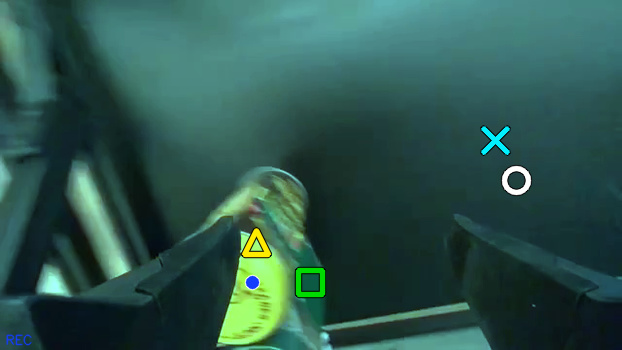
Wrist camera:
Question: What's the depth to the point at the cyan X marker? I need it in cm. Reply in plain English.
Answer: From where the picture was taken, the point at the cyan X marker is about 20.7 cm away.

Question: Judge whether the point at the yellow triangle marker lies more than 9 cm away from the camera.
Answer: yes

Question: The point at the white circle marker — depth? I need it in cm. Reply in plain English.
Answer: Along the camera's viewing axis, the point at the white circle marker is 21.4 cm out.

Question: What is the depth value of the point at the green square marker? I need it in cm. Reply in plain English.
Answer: The point at the green square marker has a depth from the camera of 18.4 cm.

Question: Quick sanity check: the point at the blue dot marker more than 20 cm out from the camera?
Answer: no

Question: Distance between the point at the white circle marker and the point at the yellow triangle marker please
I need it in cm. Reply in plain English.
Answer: The 3D distance between the point at the white circle marker and the point at the yellow triangle marker comes to 18.7 cm.

